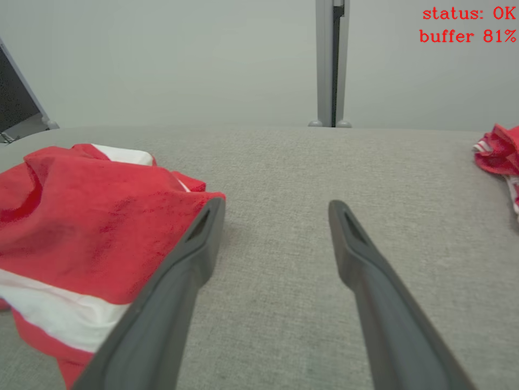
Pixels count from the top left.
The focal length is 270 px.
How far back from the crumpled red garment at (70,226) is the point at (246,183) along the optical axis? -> Approximately 10.5 centimeters
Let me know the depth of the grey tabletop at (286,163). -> Approximately 30.2 centimeters
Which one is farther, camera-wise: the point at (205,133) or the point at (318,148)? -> The point at (205,133)
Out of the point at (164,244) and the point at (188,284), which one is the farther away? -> The point at (164,244)
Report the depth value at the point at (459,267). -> Approximately 17.1 centimeters
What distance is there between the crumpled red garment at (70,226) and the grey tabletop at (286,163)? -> Approximately 20.7 centimeters
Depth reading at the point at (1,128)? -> Approximately 175.1 centimeters
